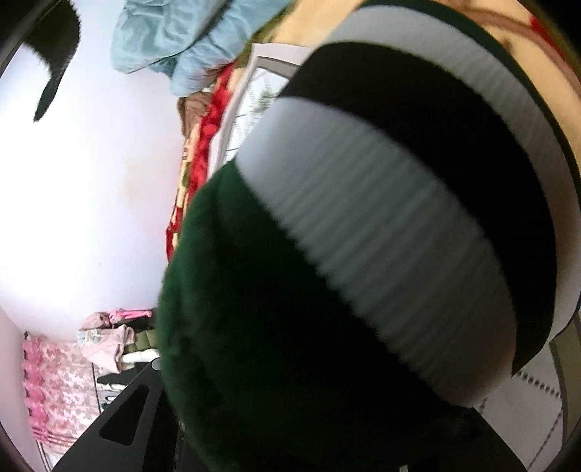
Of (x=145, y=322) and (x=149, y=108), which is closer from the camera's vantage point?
(x=149, y=108)

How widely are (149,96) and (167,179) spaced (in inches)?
19.45

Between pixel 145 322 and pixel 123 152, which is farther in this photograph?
pixel 145 322

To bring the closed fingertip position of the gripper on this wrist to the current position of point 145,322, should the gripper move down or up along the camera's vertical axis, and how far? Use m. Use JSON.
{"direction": "down", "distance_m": 0.662}

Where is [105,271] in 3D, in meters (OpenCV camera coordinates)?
(-1.414, 0.178, 1.229)

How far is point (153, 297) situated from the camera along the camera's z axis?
1.630 m

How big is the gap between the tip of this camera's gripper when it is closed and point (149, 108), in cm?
118.1

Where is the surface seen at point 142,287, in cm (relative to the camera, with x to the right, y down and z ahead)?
(-123.3, 32.3, 150.4)

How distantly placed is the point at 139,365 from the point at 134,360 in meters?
0.066

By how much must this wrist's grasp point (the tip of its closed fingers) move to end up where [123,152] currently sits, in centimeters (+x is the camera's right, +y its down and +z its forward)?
(-88.9, -54.0, 70.2)

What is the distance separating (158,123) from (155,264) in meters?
1.015

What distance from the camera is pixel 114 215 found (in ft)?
3.366

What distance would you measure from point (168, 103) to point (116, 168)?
1.494 ft

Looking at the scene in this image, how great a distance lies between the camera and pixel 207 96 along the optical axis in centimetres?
56.2

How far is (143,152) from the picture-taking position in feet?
2.935

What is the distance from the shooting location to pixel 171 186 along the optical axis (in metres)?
1.110

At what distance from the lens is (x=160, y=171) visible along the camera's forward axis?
1.019 m

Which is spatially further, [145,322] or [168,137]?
[145,322]

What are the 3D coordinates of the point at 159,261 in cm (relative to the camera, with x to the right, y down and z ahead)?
(-98.3, 10.4, 142.7)

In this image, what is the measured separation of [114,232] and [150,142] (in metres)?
0.647

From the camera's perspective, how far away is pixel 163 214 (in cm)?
120.3

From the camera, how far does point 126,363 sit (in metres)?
1.266

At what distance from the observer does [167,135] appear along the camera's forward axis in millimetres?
902

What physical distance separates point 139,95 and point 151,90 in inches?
2.68
